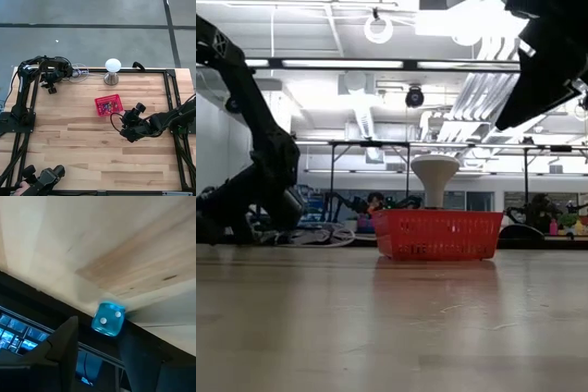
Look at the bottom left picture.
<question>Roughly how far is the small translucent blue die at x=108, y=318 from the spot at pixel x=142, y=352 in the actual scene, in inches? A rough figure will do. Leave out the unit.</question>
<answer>1</answer>
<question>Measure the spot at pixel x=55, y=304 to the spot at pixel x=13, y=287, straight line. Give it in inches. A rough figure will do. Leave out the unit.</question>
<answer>1</answer>
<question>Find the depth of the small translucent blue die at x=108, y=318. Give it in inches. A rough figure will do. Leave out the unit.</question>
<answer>4</answer>
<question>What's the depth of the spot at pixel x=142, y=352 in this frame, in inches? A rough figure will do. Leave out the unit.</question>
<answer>3</answer>
